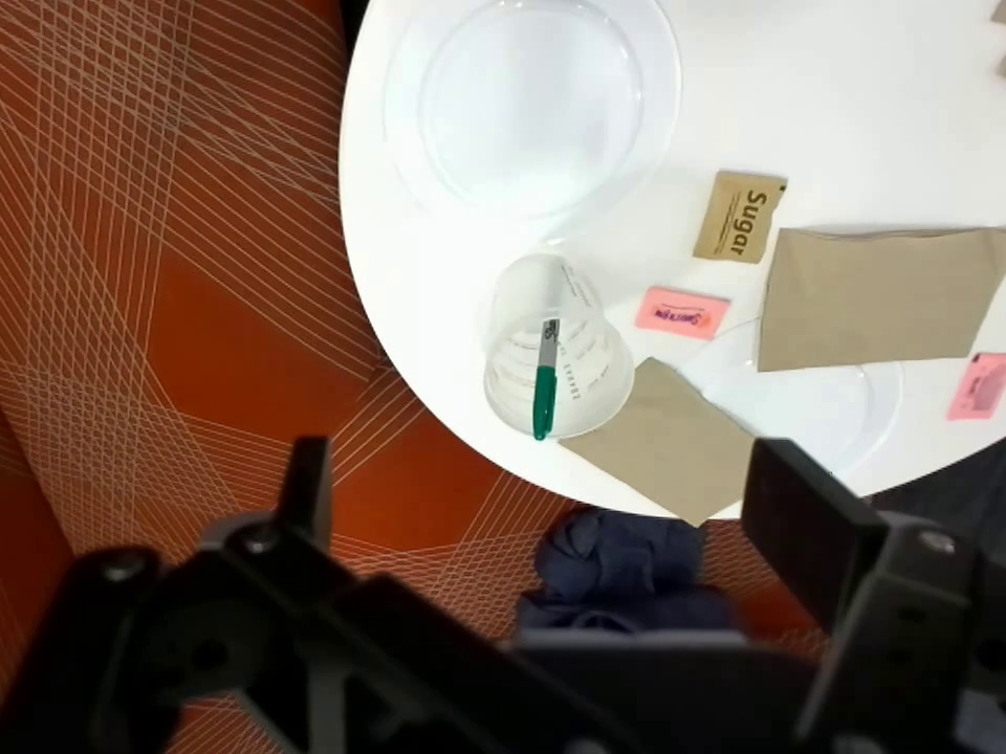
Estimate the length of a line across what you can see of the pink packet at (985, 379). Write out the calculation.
True size ≈ 5.7 cm
Edge pixels: (966, 419), (998, 354)
Apparent size = √((998 - 966)² + (419 - 354)²) = 72 px
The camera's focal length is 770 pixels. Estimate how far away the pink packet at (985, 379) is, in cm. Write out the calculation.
Depth = focal length · true size / apparent size = 770 · 5.7 / 72 = 61.0 cm
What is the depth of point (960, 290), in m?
0.54
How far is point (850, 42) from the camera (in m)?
0.46
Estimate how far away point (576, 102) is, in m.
0.49
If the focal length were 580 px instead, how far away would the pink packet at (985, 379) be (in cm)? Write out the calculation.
Depth = focal length · true size / apparent size = 580 · 5.7 / 72 = 45.9 cm
